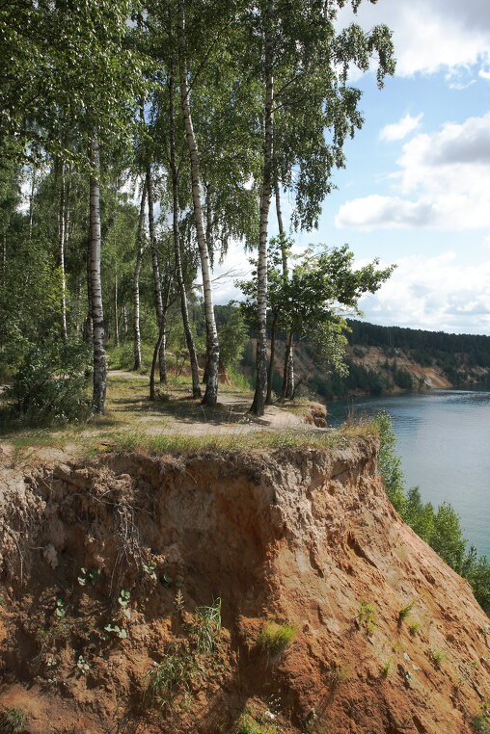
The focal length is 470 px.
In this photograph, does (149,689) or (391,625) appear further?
(391,625)

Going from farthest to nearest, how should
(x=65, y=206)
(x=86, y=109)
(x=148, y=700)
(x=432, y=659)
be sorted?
(x=65, y=206)
(x=432, y=659)
(x=86, y=109)
(x=148, y=700)

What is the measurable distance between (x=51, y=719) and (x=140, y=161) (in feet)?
50.7

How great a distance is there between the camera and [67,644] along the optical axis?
21.4 ft

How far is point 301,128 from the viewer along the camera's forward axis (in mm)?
13675

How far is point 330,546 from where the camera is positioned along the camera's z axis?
30.7ft

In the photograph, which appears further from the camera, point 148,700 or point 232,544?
point 232,544

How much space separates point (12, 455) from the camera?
24.4 ft

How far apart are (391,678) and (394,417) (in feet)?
150

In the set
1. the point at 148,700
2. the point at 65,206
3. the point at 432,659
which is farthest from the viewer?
the point at 65,206

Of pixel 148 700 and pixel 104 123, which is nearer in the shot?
pixel 148 700

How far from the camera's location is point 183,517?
807 centimetres

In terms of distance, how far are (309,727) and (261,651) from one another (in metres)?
1.27

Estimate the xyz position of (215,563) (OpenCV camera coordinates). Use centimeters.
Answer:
(-50, 339, 805)

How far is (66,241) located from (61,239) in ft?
11.7

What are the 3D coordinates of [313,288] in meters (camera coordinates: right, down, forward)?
(2.40, -2.77, 16.37)

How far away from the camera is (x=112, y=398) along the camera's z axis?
50.0ft

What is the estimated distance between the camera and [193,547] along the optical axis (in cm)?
803

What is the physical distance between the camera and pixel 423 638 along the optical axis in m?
9.60

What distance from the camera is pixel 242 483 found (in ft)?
27.2

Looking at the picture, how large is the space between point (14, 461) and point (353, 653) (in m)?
6.48

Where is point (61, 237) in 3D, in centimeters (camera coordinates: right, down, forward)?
(-814, -575, 2069)

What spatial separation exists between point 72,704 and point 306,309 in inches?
510
